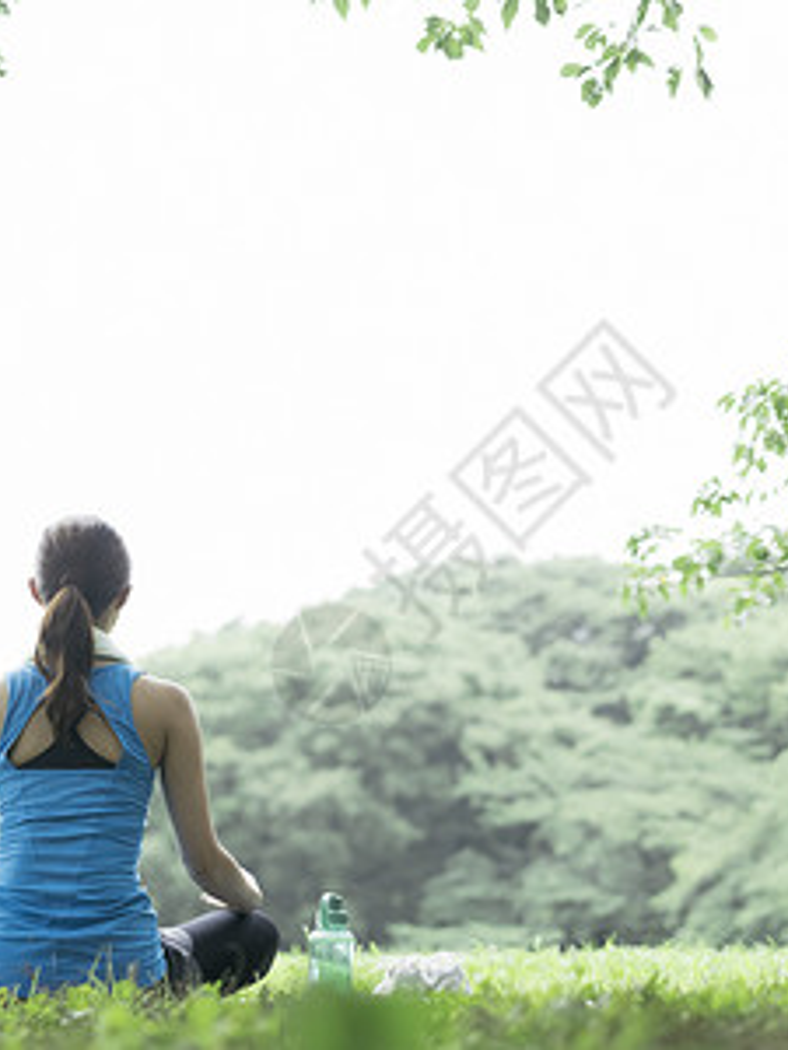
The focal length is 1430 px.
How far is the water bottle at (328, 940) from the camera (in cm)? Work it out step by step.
Endpoints: (334, 891), (329, 985)
True size ≈ 19.8 cm
Apparent size = sqrt((334 - 329)^2 + (985 - 891)^2) = 94 px
Distance from the camera = focal length * true size / apparent size = 1430 * 19.8 / 94 = 301.2 cm
